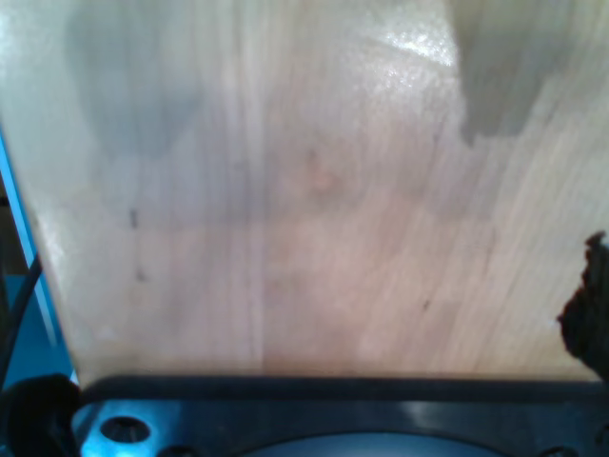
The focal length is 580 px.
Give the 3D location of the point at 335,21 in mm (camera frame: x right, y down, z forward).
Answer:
(5, -31, 86)

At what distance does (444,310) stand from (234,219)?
0.051 metres

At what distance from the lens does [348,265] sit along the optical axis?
116 mm

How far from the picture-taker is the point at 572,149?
101 millimetres

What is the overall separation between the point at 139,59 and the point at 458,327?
0.281 feet

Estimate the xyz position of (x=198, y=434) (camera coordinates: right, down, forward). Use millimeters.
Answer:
(-25, 49, 141)

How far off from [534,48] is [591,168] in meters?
0.027

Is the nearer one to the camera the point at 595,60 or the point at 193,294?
the point at 595,60

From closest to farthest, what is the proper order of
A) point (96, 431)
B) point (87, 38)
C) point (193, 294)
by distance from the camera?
point (87, 38) → point (193, 294) → point (96, 431)

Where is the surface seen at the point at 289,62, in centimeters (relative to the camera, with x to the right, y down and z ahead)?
(-0.2, -2.6, 9.0)

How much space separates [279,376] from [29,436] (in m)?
0.063

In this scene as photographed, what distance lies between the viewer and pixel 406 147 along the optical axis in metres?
0.100

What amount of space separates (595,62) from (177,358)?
10.1 cm

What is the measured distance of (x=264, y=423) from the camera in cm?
13.9

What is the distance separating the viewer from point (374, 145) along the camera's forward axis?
9.9cm

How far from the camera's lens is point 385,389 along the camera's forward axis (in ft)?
0.449

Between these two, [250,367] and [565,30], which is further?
[250,367]

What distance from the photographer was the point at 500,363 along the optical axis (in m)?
0.137

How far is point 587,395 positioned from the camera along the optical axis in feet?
0.457

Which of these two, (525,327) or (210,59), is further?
(525,327)

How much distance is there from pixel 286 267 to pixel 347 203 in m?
0.019

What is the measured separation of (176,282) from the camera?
0.117 m

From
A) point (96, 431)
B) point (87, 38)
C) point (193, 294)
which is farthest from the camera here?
point (96, 431)
